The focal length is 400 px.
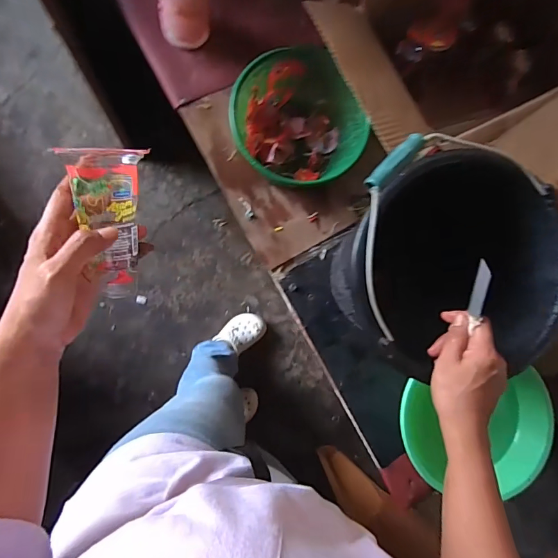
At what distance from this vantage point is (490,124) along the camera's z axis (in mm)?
583

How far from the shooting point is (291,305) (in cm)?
66.4

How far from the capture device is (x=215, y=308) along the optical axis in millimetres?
1312

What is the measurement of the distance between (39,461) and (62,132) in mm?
1201

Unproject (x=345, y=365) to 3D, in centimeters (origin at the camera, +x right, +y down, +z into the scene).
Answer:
(11.0, 14.3, 66.7)

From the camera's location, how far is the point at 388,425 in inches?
25.78

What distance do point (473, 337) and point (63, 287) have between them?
1.264 ft

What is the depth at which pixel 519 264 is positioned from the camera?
1.679 feet

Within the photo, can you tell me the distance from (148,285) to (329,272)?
30.72 inches

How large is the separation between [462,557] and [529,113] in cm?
56.1

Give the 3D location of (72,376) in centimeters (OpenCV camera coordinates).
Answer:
(-62.5, 29.5, 121.6)

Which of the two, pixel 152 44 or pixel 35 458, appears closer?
pixel 35 458

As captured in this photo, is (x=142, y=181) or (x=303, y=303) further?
(x=142, y=181)

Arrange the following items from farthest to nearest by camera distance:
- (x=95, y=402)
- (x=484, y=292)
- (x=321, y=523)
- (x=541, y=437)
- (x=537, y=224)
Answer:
(x=95, y=402) > (x=541, y=437) > (x=537, y=224) > (x=484, y=292) > (x=321, y=523)

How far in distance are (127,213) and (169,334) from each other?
1031 millimetres

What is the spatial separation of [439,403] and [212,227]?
3.381ft

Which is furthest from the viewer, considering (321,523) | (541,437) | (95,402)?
(95,402)

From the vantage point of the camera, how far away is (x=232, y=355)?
3.860 feet

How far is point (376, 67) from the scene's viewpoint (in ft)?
1.779

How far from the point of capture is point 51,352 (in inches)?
12.63

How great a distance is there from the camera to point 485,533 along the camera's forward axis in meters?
0.373

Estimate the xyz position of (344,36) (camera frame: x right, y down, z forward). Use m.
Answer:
(0.085, -0.312, 0.518)

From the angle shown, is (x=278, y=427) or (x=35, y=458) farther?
(x=278, y=427)
